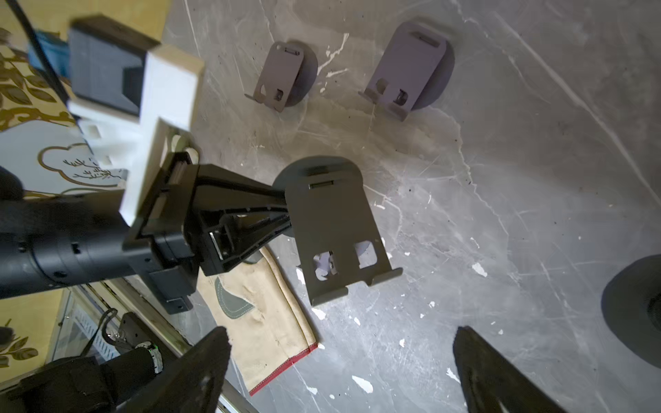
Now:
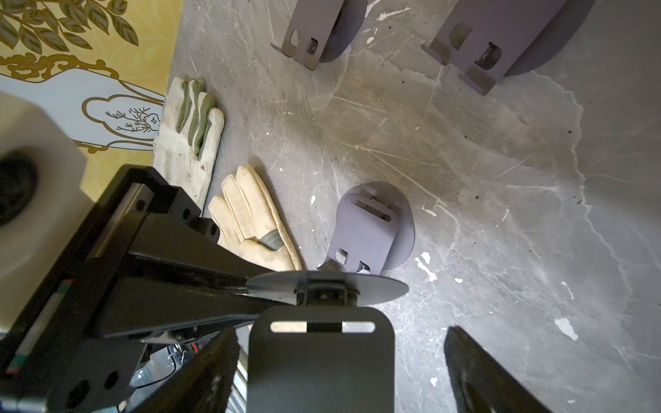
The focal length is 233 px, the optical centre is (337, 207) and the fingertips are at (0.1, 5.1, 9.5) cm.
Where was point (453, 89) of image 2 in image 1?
[383, 119]
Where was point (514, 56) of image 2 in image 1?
[416, 96]
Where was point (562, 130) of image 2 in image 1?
[451, 140]
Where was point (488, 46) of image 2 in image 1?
[399, 92]
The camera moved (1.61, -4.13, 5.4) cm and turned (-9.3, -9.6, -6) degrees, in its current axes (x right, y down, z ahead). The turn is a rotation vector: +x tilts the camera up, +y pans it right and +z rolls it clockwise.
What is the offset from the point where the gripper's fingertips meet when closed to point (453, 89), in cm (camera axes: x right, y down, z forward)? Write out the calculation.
Same point in image 1: (383, 119)
Lens distortion: small, but non-square pixels can throw off triangulation
Estimated depth ≈ 19.4 cm
Right of the camera ≈ 9.6 cm
Down from the camera ≈ -9.2 cm
Offset = (right, down, depth) − fingertips = (9.6, -9.2, 19.4) − (0.1, 5.1, 9.5) = (9.5, -14.3, 9.9) cm
Between the fingers? no
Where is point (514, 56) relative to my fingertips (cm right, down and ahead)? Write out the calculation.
Same point in image 1: (416, 96)
Lens distortion: small, but non-square pixels can throw off triangulation
Estimated depth ≈ 15.6 cm
Right of the camera ≈ 11.9 cm
Down from the camera ≈ -9.5 cm
Offset = (right, down, depth) − fingertips = (11.9, -9.5, 15.6) − (0.1, 5.1, 9.5) = (11.8, -14.6, 6.1) cm
Between the fingers? no
